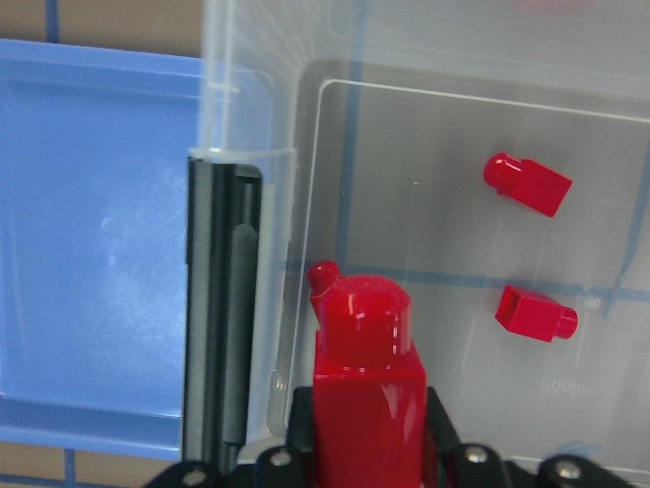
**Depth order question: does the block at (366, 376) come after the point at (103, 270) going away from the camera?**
no

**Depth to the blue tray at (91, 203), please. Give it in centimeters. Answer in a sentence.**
The z-distance from the camera to the blue tray at (91, 203) is 39.1cm.

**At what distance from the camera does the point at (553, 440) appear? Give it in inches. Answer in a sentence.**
From the lens, the point at (553, 440) is about 16.7in away.

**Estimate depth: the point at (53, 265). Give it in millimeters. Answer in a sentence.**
The range from the camera to the point at (53, 265) is 402mm.

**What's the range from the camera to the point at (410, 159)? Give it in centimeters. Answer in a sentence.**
From where the picture was taken, the point at (410, 159) is about 37.9cm away.

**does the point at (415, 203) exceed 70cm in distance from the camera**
no

